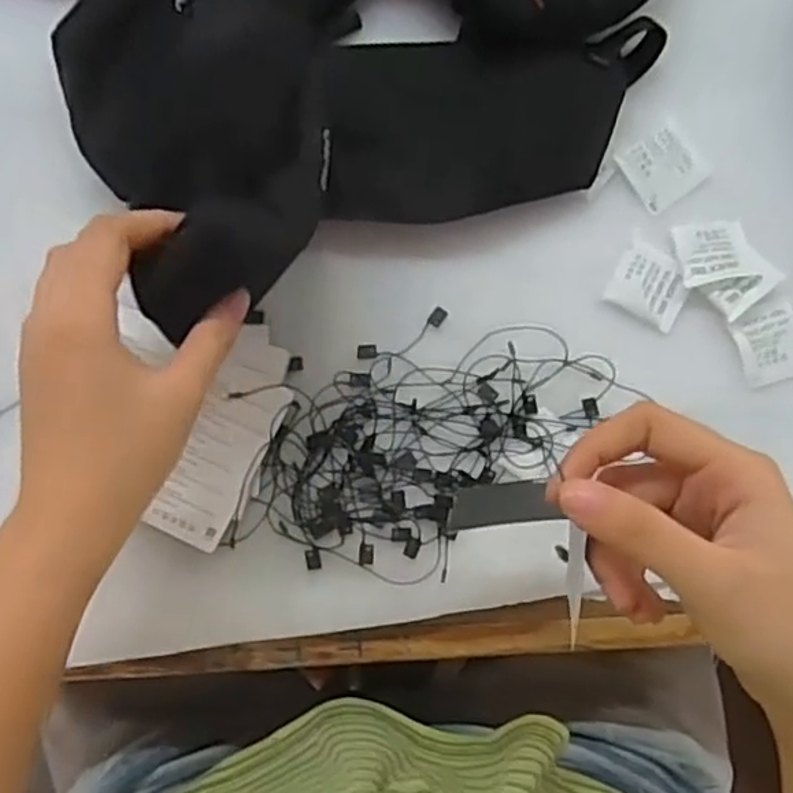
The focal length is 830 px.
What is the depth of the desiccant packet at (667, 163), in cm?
45.4
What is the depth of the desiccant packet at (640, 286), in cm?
44.6
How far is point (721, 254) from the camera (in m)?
0.447
